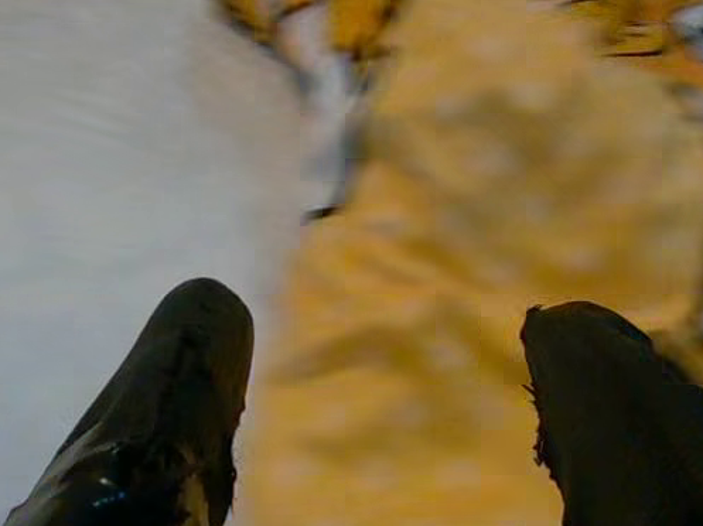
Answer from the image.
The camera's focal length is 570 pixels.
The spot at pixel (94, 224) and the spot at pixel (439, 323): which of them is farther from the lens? the spot at pixel (94, 224)
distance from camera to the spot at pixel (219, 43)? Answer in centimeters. 50.1 cm
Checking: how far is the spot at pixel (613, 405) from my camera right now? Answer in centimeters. 7.3 cm
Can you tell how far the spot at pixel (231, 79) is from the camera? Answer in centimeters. 45.1 cm
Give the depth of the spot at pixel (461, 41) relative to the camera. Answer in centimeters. 24.4 cm
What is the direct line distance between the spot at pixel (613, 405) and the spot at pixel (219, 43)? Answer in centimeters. 50.0 cm
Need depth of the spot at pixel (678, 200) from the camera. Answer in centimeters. 21.7 cm
